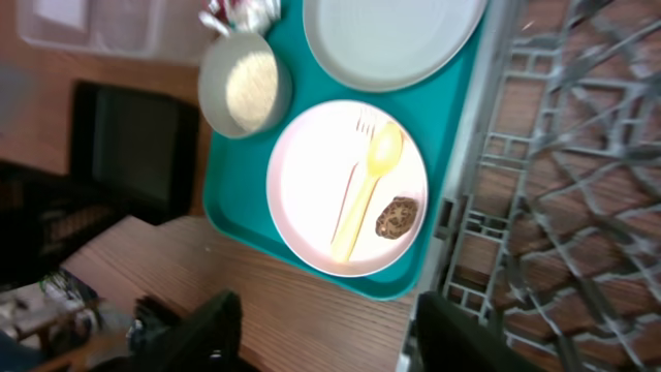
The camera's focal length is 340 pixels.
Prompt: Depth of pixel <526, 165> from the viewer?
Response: 0.283 metres

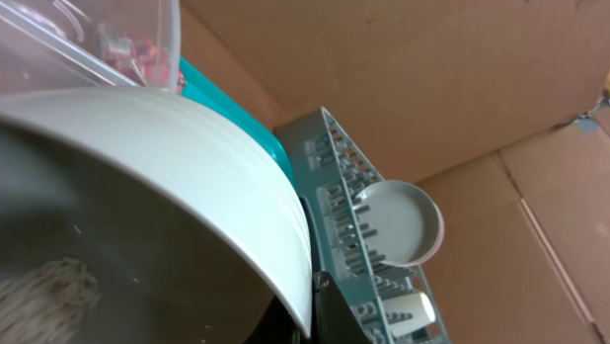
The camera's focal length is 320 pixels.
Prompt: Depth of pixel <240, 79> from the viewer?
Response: 0.581 metres

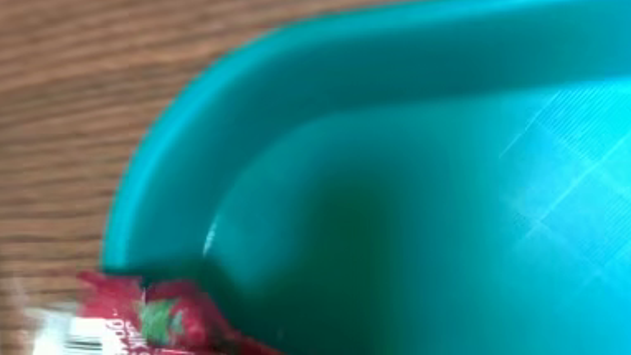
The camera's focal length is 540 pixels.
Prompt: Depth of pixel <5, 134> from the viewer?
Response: 0.123 metres

